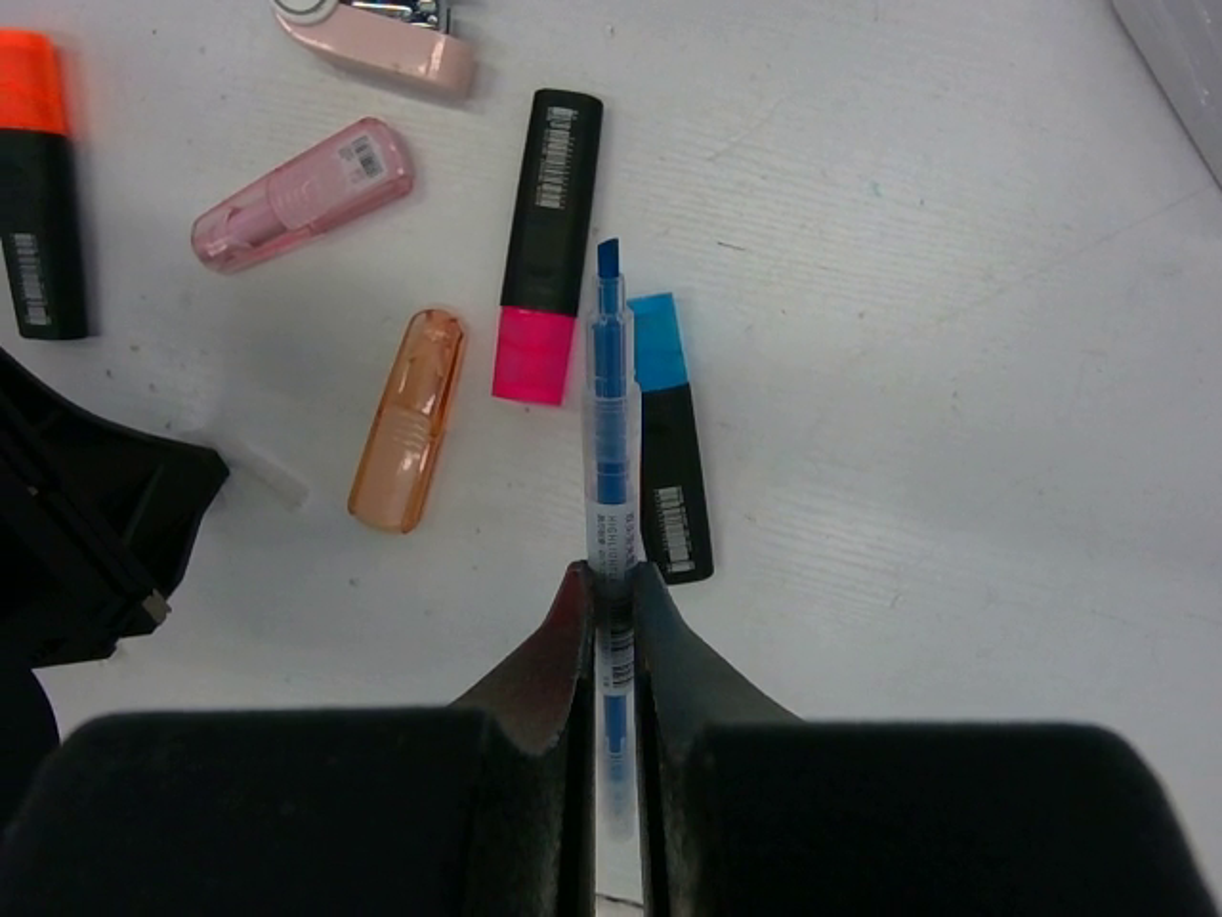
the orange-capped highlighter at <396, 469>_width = 2.4 cm
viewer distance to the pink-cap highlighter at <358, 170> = 25.4 cm
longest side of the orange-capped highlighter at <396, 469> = 8.4 cm
